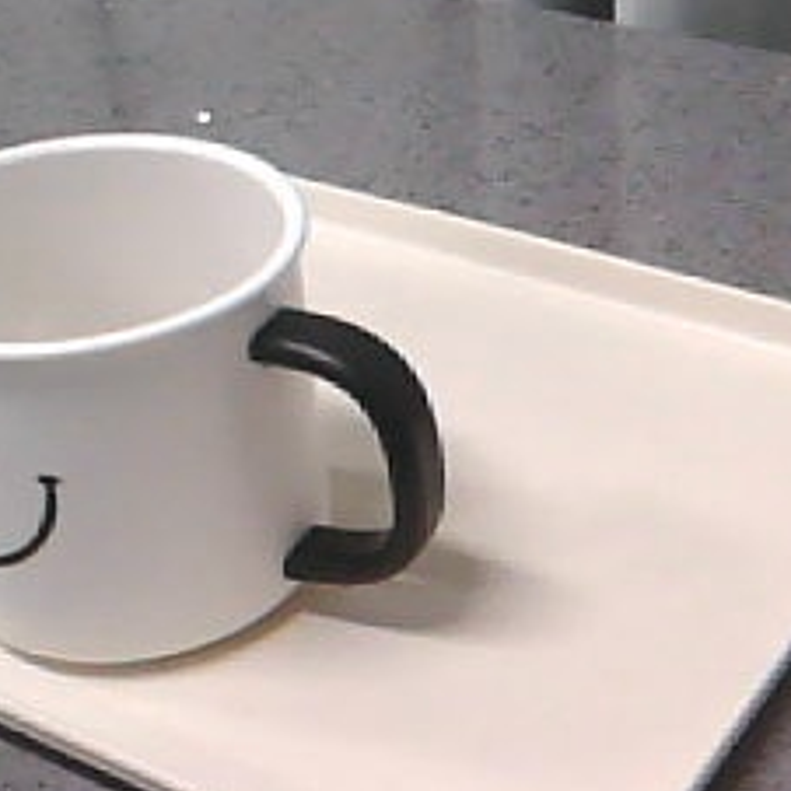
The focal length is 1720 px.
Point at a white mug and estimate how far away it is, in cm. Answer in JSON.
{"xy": [96, 351], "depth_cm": 32.2}
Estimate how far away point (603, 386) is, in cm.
46.7
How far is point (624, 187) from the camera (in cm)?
56.8
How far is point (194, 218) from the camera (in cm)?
39.6
